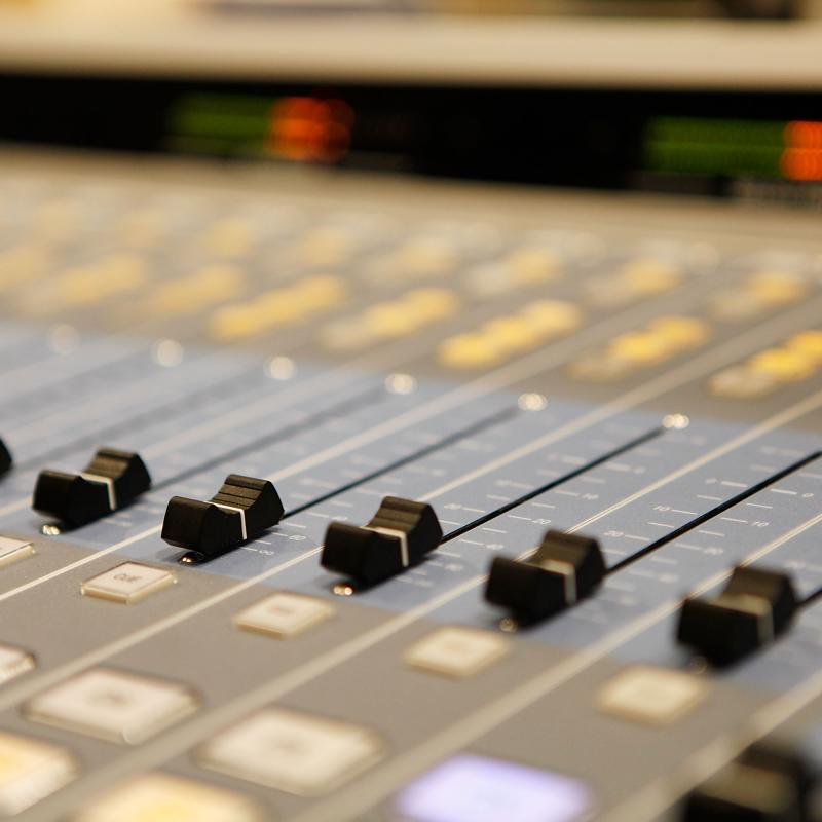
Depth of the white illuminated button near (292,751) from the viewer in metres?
0.348
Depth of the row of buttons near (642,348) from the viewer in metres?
0.512
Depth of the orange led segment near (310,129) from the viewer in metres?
0.701
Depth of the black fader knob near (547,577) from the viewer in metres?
0.376
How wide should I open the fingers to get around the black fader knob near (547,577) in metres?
0.011
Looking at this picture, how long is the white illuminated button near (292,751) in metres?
0.028
